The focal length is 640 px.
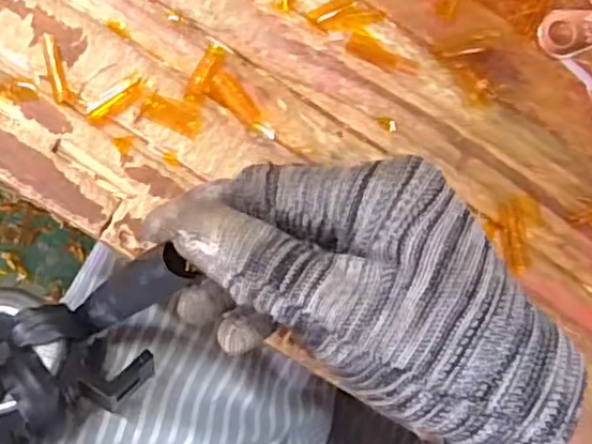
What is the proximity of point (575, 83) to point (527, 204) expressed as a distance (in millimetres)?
53

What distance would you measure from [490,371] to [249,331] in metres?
0.079

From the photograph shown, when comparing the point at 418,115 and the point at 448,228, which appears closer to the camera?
the point at 448,228

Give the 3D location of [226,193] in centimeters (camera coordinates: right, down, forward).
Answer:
(-2.1, -0.9, 19.5)

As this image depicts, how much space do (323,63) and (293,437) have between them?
0.225 m

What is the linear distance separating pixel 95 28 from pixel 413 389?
16.8 cm

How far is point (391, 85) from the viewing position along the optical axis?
0.836ft

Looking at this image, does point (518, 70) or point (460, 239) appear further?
point (518, 70)

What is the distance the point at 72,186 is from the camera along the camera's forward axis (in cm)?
22.6

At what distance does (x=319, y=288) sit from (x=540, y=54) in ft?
0.513

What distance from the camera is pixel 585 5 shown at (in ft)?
0.893

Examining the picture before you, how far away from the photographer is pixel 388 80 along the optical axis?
25.5cm

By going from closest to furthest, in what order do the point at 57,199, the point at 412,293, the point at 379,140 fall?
the point at 412,293
the point at 57,199
the point at 379,140

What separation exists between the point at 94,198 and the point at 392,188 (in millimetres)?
110

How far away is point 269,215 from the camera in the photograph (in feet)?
0.626

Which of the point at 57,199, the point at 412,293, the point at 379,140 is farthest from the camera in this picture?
the point at 379,140

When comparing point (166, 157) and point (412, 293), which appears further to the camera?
point (166, 157)

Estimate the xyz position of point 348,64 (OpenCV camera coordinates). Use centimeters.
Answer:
(1.9, -6.0, 25.3)

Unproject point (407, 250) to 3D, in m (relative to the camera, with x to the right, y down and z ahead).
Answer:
(0.029, 0.008, 0.174)

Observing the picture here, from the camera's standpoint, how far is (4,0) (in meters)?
0.226

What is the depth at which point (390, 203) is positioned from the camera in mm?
177

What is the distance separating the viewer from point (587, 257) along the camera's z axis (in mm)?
265

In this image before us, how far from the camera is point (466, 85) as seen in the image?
0.861 ft
